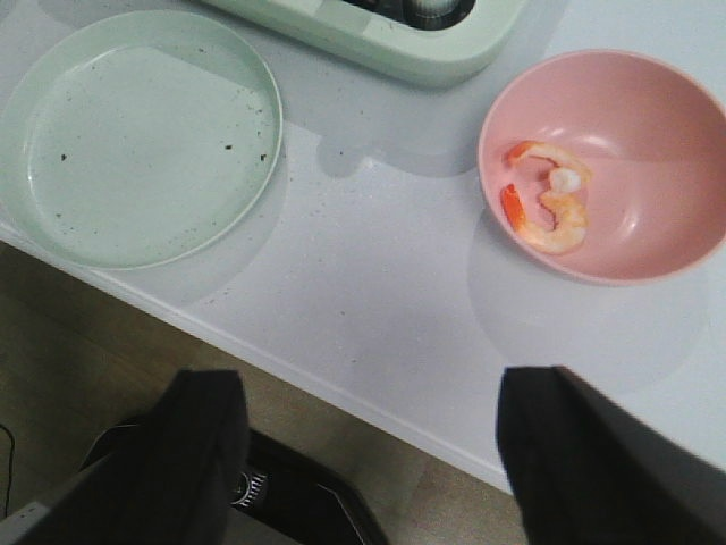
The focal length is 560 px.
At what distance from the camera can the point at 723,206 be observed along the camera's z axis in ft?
0.961

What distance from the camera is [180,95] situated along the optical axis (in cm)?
38.7

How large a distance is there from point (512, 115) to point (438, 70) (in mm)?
49

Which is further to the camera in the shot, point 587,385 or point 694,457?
point 587,385

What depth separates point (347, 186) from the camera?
36.1 cm

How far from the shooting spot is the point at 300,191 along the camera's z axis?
1.186 ft

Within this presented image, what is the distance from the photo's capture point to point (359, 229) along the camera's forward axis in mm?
352

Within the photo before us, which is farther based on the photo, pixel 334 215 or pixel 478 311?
pixel 334 215

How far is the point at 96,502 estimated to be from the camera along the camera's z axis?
0.249 ft

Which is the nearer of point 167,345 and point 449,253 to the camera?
point 449,253

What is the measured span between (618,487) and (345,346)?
0.257 m

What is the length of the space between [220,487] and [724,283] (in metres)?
0.334

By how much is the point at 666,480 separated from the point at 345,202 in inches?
11.68

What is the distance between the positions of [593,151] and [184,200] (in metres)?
0.260

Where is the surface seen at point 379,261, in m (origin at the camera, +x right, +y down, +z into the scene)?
(0.012, 0.001, 0.345)

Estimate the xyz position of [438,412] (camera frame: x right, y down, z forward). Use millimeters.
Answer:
(44, 87, 316)

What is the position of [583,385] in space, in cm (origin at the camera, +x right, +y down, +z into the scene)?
(4.0, 2.2, 10.0)

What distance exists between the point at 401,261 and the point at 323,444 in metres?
0.777

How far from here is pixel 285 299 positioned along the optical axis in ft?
1.119

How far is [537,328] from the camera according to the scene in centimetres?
32.7

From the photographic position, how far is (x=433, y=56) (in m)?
0.318

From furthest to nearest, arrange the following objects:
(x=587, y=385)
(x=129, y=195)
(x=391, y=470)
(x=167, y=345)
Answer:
(x=167, y=345) > (x=391, y=470) > (x=129, y=195) > (x=587, y=385)

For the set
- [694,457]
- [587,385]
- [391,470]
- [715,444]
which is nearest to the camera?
[694,457]
